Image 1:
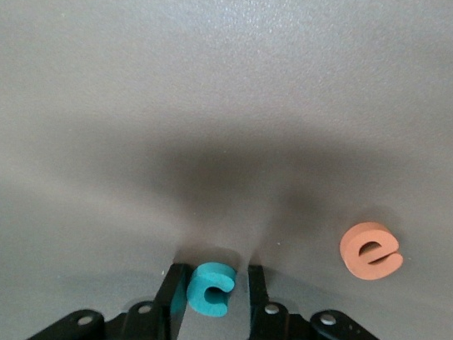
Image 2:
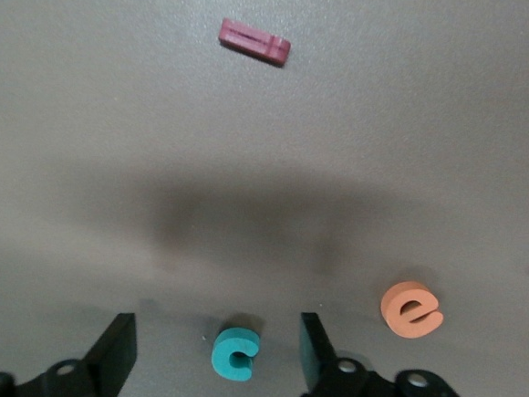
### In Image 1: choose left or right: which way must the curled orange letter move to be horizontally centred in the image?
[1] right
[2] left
2

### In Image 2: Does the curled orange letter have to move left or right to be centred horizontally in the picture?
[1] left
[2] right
1

